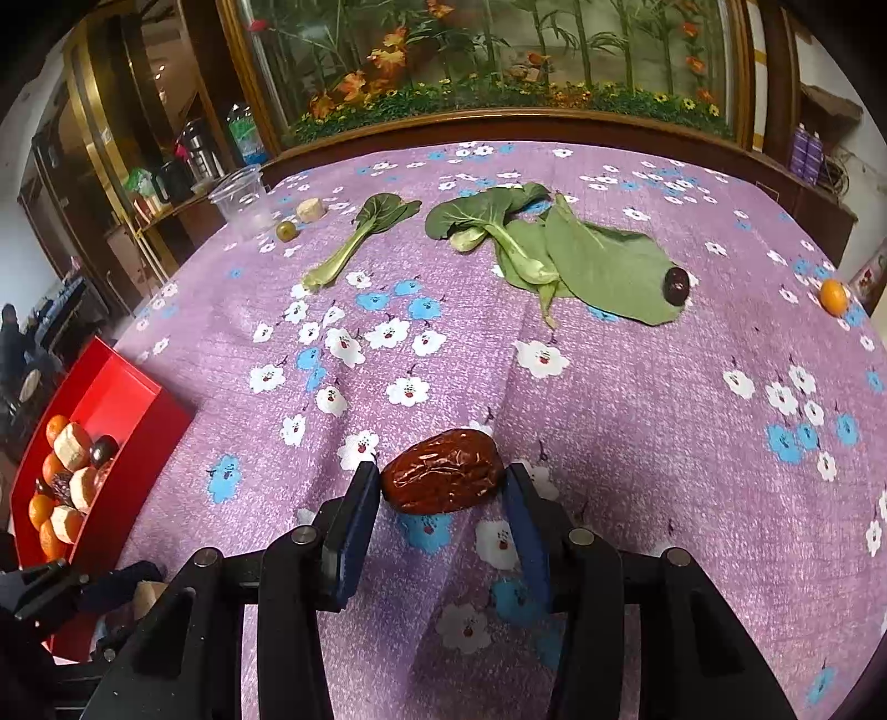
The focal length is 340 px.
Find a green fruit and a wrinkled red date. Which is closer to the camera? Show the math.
Green fruit: pixel (287, 230), depth: about 30.9 cm
Wrinkled red date: pixel (442, 471), depth: about 11.1 cm
Comparison: 11.1 < 30.9
Closer: wrinkled red date
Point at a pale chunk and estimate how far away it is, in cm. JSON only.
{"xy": [309, 209], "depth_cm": 32.9}
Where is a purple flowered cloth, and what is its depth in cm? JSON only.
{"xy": [638, 443], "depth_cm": 12.5}
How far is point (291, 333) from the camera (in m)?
0.21
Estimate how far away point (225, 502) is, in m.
0.14
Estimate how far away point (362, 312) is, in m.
0.21
